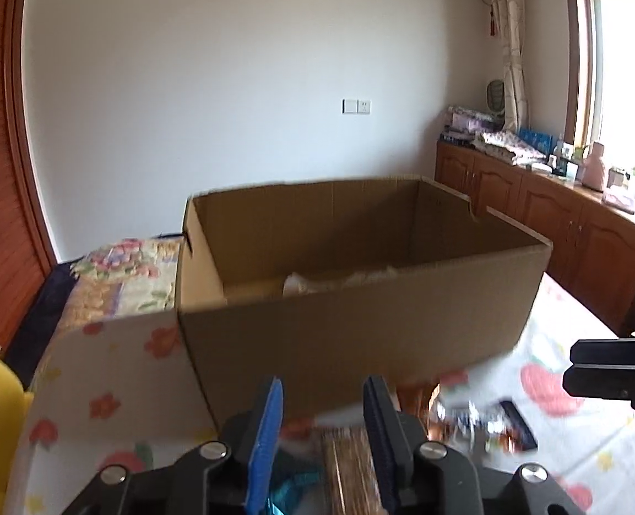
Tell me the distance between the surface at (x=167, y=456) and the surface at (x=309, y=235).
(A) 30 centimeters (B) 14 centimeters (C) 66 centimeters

A

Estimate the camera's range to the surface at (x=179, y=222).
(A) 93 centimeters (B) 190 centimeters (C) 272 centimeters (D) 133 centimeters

B

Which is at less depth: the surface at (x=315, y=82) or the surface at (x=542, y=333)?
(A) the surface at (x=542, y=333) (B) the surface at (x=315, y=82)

A

